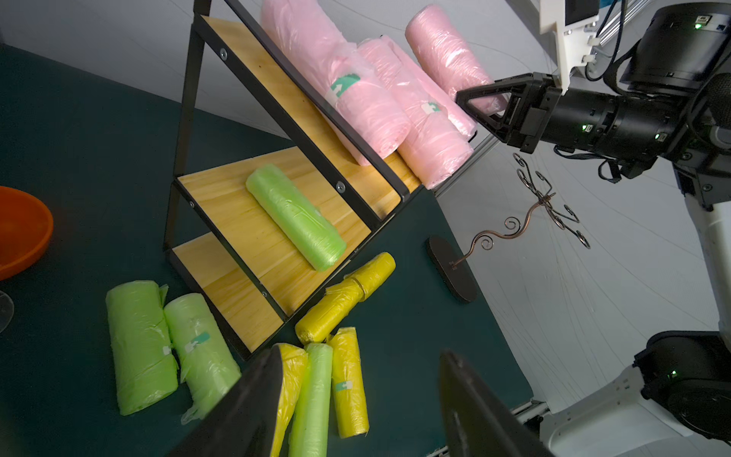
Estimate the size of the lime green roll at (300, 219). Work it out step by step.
True size ~ 14.0 cm
Edges: (257, 169), (336, 261)
Apparent size = sqrt((336 - 257)**2 + (261 - 169)**2) = 121 px
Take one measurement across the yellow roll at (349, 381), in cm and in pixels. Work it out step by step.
True size ~ 4.8 cm
Edges: (332, 384), (362, 380)
Apparent size = sqrt((362 - 332)**2 + (384 - 380)**2) = 30 px
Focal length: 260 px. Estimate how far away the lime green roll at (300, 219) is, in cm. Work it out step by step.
Depth = focal length * true size / apparent size = 260 * 14.0 / 121 = 30.1 cm
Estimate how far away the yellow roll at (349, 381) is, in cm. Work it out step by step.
Depth = focal length * true size / apparent size = 260 * 4.8 / 30 = 41.6 cm
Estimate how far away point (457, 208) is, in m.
1.017
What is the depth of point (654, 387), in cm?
31.3
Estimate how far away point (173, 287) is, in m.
0.381
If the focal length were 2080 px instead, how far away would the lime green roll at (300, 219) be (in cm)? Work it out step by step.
Depth = focal length * true size / apparent size = 2080 * 14.0 / 121 = 240.7 cm
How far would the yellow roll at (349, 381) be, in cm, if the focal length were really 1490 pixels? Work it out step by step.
Depth = focal length * true size / apparent size = 1490 * 4.8 / 30 = 238.4 cm
